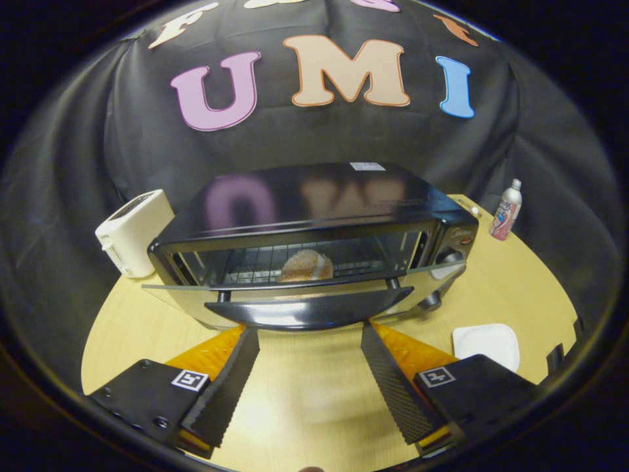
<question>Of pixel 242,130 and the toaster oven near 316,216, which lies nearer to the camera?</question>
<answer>Looks like the toaster oven near 316,216.</answer>
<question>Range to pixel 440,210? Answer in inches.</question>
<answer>I'd say 6.9 inches.</answer>
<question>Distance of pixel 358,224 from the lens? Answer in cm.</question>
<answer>Depth: 16.0 centimetres.</answer>
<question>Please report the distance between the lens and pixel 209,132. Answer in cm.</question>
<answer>Close to 50.5 centimetres.</answer>
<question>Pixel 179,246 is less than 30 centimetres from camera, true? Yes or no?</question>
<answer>Yes</answer>
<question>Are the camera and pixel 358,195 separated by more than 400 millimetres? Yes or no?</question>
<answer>No</answer>
